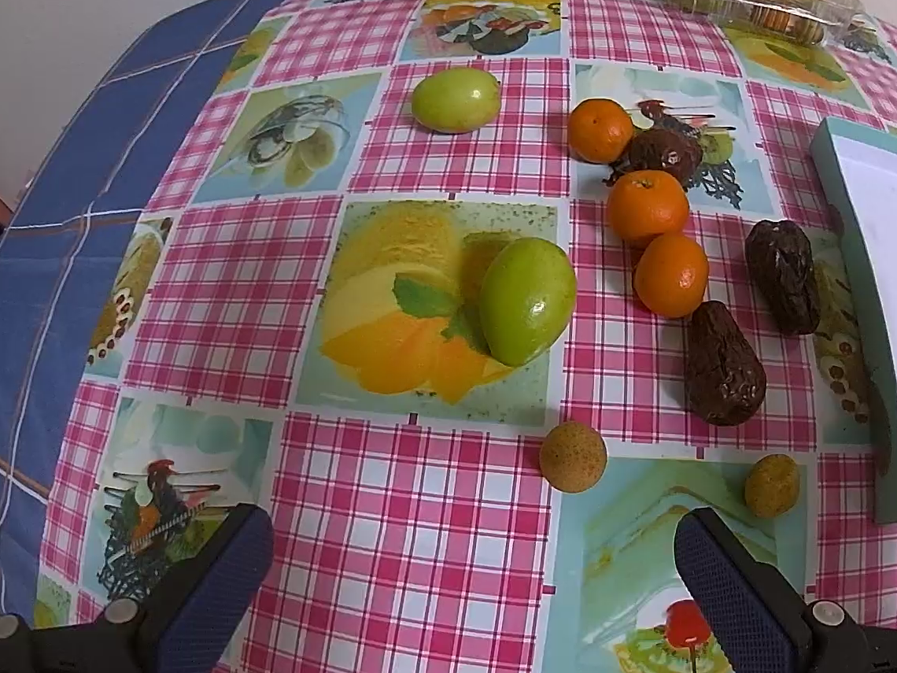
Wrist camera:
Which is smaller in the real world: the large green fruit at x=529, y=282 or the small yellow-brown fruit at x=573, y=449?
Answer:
The small yellow-brown fruit
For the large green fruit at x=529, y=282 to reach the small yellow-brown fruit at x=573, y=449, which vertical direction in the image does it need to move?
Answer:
Down
